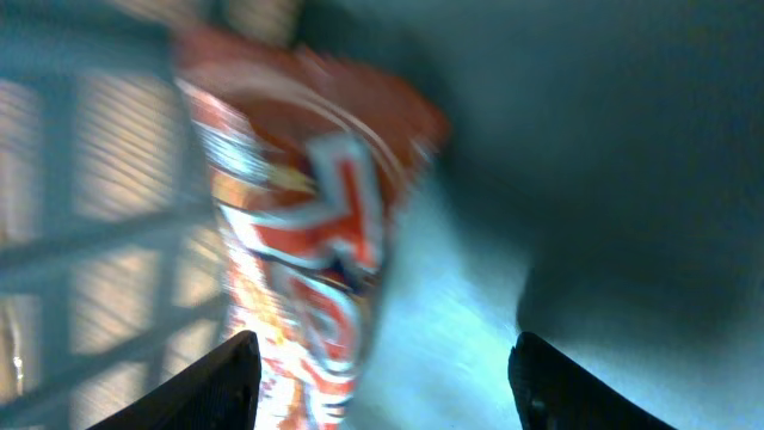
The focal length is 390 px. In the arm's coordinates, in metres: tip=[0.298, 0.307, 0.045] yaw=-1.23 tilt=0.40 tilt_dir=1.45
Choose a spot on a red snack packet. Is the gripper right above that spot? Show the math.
Red snack packet: at (322, 133)
Going straight down, the gripper lands at: (406, 312)
Offset right in the image ≈ -0.008 m
Offset up in the image ≈ 0.054 m
Image right, in the arm's axes = (cos(yaw), sin(yaw)) = (cos(-1.23), sin(-1.23)) = (0.334, -0.942)
Image up, in the arm's axes = (-sin(yaw), cos(yaw)) = (0.942, 0.334)
Move = offset right · image right + offset up · image up = -0.008 · (0.334, -0.942) + 0.054 · (0.942, 0.334) = (0.048, 0.026) m
Target = tip + move = (0.298, 0.307) + (0.048, 0.026) = (0.346, 0.333) m
Length of the move = √(0.048² + 0.026²) = 0.055 m
Lined up (within 0.02 m)? 0.055 ≥ 0.02, so no
